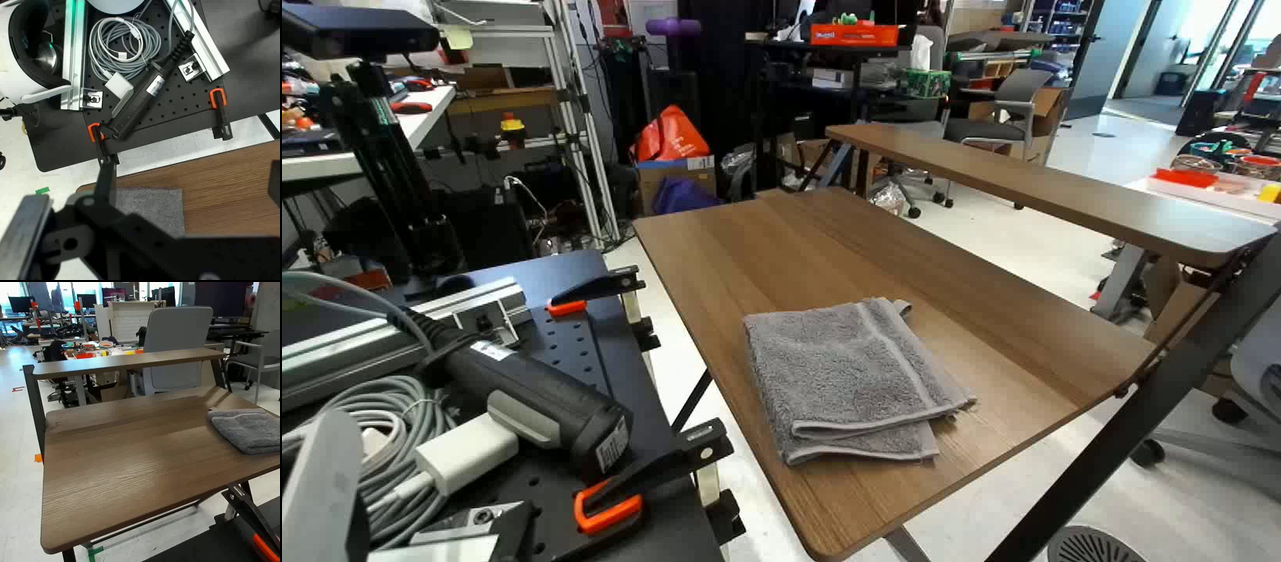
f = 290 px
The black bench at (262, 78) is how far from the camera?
590 mm
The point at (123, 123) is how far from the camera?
586 mm
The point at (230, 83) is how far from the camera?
598 mm
